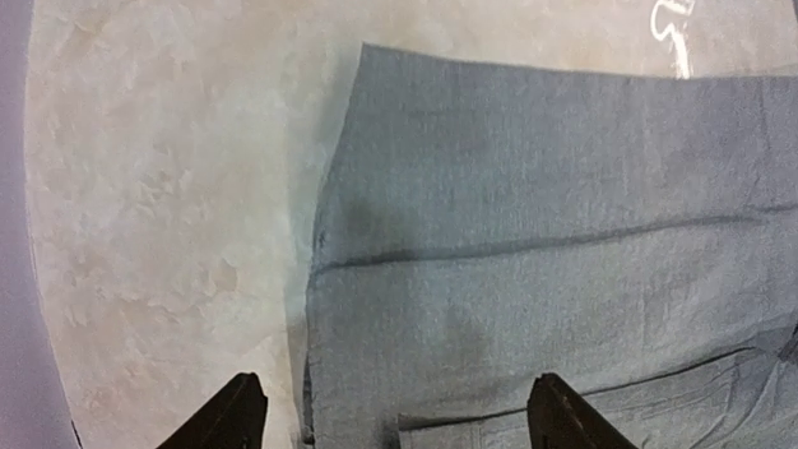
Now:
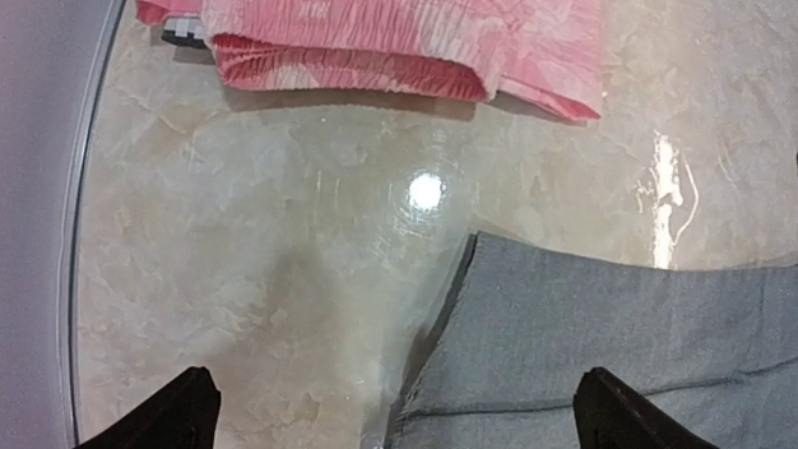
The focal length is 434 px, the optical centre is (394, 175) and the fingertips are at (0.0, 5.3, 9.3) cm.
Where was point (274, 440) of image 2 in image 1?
[203, 318]
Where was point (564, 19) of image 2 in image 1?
out of view
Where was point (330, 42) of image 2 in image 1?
out of view
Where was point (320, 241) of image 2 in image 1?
[215, 94]
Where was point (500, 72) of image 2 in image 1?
out of view
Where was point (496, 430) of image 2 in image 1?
[430, 281]
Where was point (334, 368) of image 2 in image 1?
[244, 226]
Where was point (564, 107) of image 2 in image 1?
out of view
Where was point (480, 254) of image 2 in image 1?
[368, 68]
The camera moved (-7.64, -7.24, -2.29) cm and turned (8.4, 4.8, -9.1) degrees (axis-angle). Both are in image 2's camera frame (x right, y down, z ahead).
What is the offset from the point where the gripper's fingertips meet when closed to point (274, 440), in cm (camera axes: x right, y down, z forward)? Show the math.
Same point in image 1: (203, 318)
Lens distortion: large, but it mostly cancels out here
Without the rotation = (203, 318) rotated by (-8.4, -4.8, 9.1) degrees = (117, 361)
Parallax in x = 117 - 274 = -157 px
Pixels from centre = 117 - 394 = -277 px
Depth = (focal length × move right - pixels from centre × move ahead) / parallax = (434 × (-7.64) - (-277) × (-2.29)) / (-157) = (-3315.76 - 634.33) / (-157) = -3950.09 / (-157) = 25.2 cm
Right of the camera ≈ -8.2 cm
Down from the camera ≈ 18.1 cm
Offset = (right, down, depth) - fingertips = (-8.2, 18.1, 25.2) - (0.0, 5.3, 9.3) = (-8.2, 12.8, 15.9) cm
Would closing now pinch that exact spot? no
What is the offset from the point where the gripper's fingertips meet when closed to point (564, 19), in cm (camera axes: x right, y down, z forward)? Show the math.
Same point in image 1: out of view, so can't triangulate
Depth by eye ≈ 25.5 cm
Right of the camera ≈ 11.0 cm
Down from the camera ≈ -10.1 cm
Offset = (right, down, depth) - fingertips = (11.0, -10.1, 25.5) - (0.0, 5.3, 9.3) = (11.0, -15.4, 16.2) cm
Would closing now pinch that exact spot? no
